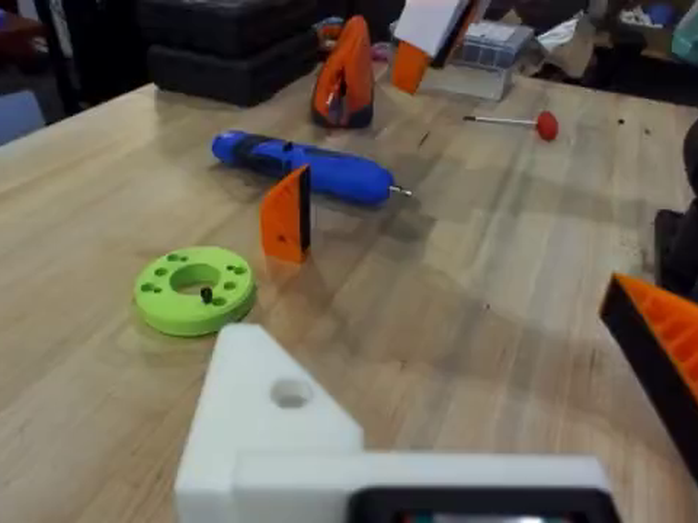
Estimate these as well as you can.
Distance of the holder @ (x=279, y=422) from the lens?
about 0.123 m

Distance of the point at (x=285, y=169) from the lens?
about 0.548 m

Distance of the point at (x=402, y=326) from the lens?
about 0.406 m

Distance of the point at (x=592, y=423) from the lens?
about 0.341 m

